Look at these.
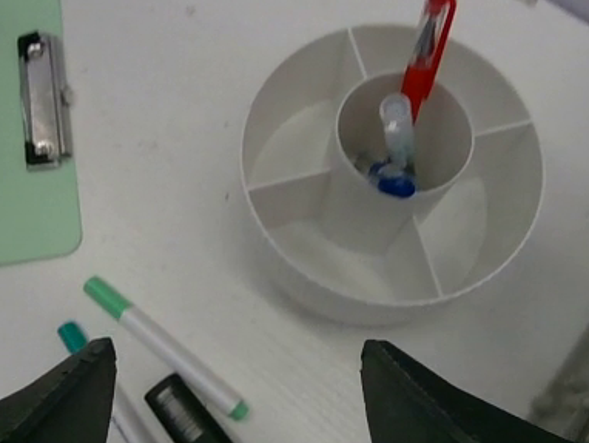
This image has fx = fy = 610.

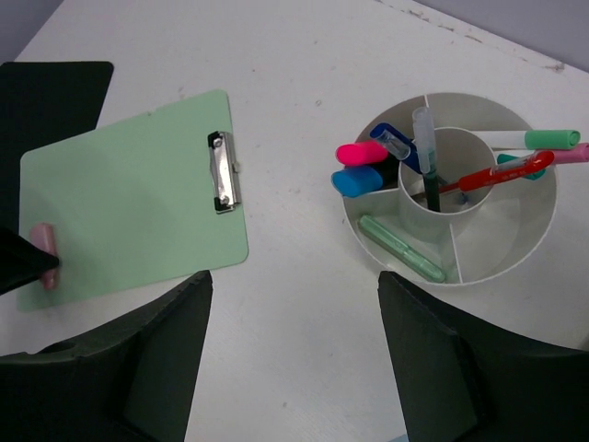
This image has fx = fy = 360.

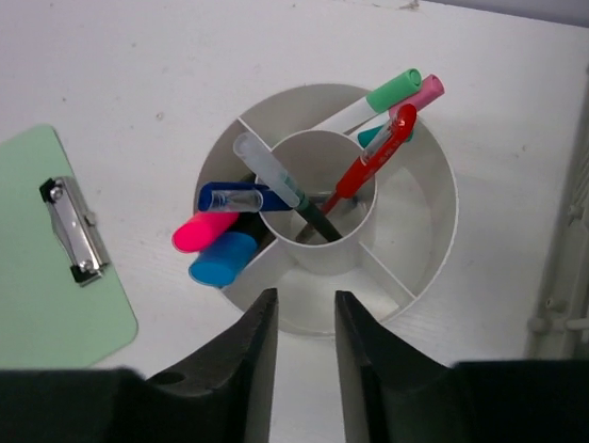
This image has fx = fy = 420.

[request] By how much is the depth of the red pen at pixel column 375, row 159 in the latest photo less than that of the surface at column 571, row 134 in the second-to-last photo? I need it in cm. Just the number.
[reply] 3.3
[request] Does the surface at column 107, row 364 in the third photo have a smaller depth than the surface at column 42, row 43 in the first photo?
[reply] Yep
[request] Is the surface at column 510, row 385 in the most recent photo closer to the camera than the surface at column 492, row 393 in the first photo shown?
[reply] Yep
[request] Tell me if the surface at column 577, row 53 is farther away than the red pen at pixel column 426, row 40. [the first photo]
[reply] Yep
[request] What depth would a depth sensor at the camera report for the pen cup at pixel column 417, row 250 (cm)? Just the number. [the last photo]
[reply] 30.5
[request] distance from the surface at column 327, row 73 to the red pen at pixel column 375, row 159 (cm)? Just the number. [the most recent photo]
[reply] 19.6
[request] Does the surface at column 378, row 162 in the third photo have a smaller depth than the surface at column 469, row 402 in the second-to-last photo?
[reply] Nope
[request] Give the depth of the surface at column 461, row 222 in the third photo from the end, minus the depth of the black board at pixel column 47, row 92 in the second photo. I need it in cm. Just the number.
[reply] -14.9
